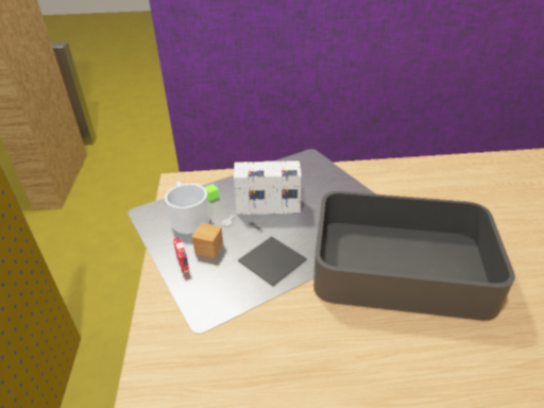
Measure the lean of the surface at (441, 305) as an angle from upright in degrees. 0 deg
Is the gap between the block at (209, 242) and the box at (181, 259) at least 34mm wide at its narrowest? no
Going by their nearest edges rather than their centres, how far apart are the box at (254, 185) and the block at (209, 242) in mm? 88mm
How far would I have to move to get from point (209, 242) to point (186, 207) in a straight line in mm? 87mm
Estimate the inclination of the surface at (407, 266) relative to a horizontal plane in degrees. 0 deg
